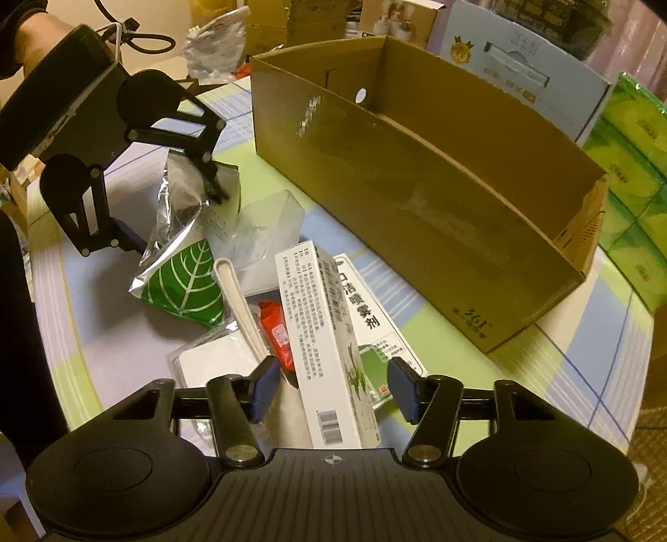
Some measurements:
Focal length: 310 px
From where this photo was taken, how far away is the spot at <431, 282> in centimeters? Digits only.
=> 24.7
How far away from the viewer does the spot at <389, 441> sit in centimeters? Digits only.
=> 20.2
Between the spot at <350, 53> and the spot at <319, 23>, what's closest to the camera?
=> spot at <350, 53>
